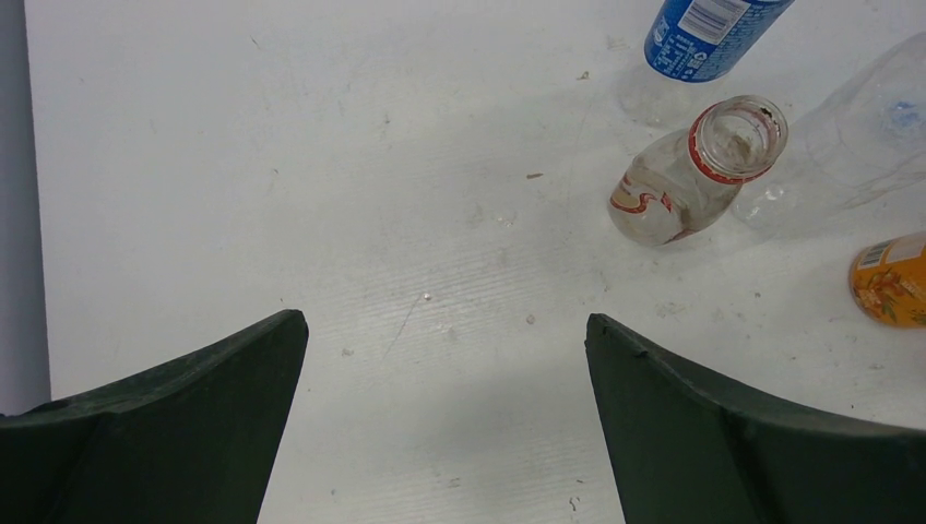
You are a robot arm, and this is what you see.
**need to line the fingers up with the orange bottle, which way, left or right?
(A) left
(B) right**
B

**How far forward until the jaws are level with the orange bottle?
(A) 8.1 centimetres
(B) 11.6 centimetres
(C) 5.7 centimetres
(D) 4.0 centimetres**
B

